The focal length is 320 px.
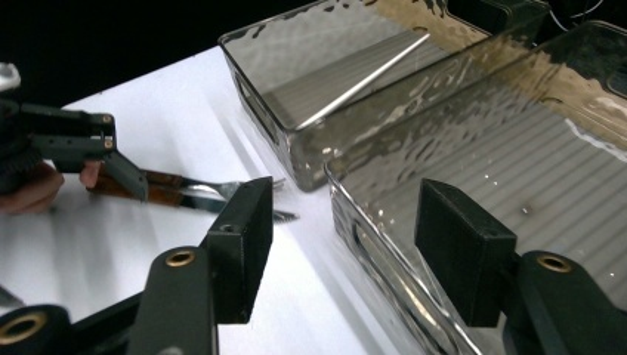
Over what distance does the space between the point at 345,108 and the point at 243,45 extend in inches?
6.05

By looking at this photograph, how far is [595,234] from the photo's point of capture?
8.94 inches

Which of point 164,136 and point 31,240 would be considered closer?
point 31,240

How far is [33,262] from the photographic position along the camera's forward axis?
0.886ft

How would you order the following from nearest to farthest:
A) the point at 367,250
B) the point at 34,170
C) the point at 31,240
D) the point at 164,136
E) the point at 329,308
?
1. the point at 367,250
2. the point at 329,308
3. the point at 34,170
4. the point at 31,240
5. the point at 164,136

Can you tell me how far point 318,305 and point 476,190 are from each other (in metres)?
0.155

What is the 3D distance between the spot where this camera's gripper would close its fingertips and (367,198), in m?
0.152

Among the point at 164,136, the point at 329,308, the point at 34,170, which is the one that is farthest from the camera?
the point at 164,136

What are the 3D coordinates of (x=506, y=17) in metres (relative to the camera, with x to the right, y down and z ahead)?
(0.188, -0.157, 0.311)

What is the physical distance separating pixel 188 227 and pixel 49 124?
12.4cm

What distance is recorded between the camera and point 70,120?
0.768ft

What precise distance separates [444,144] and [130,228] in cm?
27.8

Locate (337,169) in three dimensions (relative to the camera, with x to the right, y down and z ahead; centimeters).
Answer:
(1.6, -0.5, 20.5)

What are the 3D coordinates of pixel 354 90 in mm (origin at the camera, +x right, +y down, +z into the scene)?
(44, -94, 347)

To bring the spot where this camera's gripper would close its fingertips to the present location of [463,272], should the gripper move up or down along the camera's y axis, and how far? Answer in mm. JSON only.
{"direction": "down", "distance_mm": 17}

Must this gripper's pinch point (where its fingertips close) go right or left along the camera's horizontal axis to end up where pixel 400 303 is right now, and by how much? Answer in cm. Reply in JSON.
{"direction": "right", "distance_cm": 4.3}

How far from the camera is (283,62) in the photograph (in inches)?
13.88

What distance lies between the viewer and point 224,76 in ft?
1.311

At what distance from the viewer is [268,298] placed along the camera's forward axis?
22.8cm

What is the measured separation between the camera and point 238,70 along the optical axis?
267mm

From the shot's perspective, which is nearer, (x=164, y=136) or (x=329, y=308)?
(x=329, y=308)

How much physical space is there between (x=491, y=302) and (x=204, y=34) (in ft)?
1.926

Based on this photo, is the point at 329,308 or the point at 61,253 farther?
the point at 61,253

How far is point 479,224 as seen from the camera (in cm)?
7.6

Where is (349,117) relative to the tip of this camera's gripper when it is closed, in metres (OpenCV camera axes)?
(0.018, -0.050, 0.121)

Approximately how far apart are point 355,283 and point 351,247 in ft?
0.081

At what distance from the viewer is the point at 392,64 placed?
0.367 m
